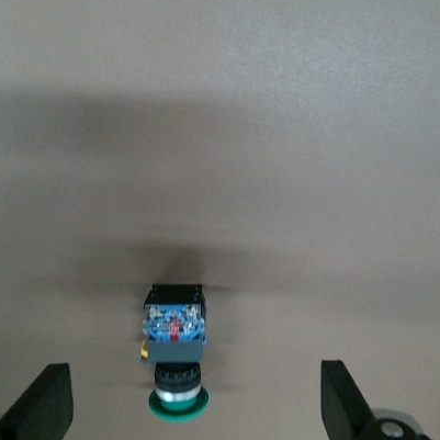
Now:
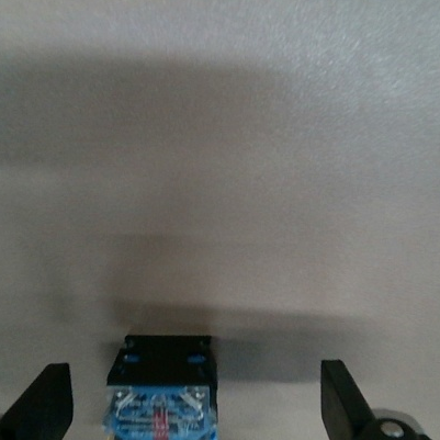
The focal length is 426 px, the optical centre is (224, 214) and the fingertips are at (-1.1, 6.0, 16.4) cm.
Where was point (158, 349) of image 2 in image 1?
[172, 290]
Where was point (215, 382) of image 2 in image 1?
[204, 305]
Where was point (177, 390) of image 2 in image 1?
[183, 307]
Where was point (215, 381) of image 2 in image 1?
[204, 304]
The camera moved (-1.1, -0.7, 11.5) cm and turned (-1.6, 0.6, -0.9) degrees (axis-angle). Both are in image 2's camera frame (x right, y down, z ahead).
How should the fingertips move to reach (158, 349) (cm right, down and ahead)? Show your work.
In image 1: (172, 290)
Lens distortion: small
Corrected for the turn = (172, 290) rotated by (1.6, -0.6, 0.9) degrees = (167, 277)
Disparity in y = 277 - 349 = -72 px
Pixels from centre = 277 - 214 = 63 px
Depth = (focal length × move down - pixels from centre × move ahead) / disparity = (426 × (-0.7) - 63 × 11.5) / (-72) = (-298.2 - 724.5) / (-72) = -1022.7 / (-72) = 14.2 cm
Right of the camera = (x - centre x) × depth / focal length = (158 - 224) × 14.2 / 426 = -2.2 cm
Down from the camera = (y - centre y) × depth / focal length = (349 - 214) × 14.2 / 426 = 4.5 cm
From the fingertips = (right, down, depth) - fingertips = (-2.2, 4.5, 14.2) - (-1.1, 6.0, 16.4) = (-1.1, -1.5, -2.2) cm
Between the fingers? maybe
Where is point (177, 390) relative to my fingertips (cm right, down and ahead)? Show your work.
In image 1: (183, 307)
Lens distortion: small
Corrected for the turn = (183, 307) rotated by (1.6, -0.6, 0.9) degrees = (177, 294)
Disparity in y = 294 - 390 = -96 px
Pixels from centre = 294 - 214 = 80 px
Depth = (focal length × move down - pixels from centre × move ahead) / disparity = (426 × (-0.7) - 80 × 11.5) / (-96) = (-298.2 - 920) / (-96) = -1218.2 / (-96) = 12.7 cm
Right of the camera = (x - centre x) × depth / focal length = (177 - 224) × 12.7 / 426 = -1.4 cm
Down from the camera = (y - centre y) × depth / focal length = (390 - 214) × 12.7 / 426 = 5.2 cm
From the fingertips = (right, down, depth) - fingertips = (-1.4, 5.2, 12.7) - (-1.1, 6.0, 16.4) = (-0.3, -0.8, -3.7) cm
Between the fingers? maybe
